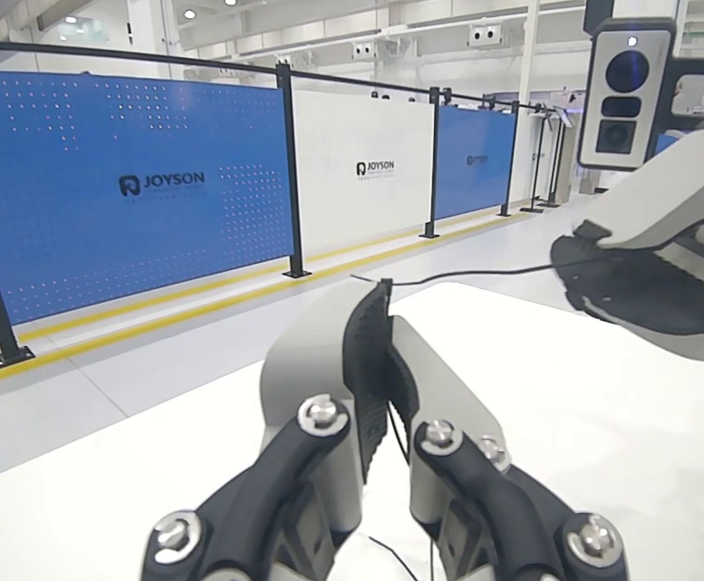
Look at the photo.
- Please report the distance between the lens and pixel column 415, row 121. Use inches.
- around 127.3 inches
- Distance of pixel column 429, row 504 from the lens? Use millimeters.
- around 85 millimeters
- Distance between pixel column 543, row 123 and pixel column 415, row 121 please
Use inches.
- around 77.1 inches
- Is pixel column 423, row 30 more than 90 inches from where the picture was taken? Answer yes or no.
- yes
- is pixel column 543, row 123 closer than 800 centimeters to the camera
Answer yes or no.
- yes
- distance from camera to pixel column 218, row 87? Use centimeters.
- around 211.6 centimeters
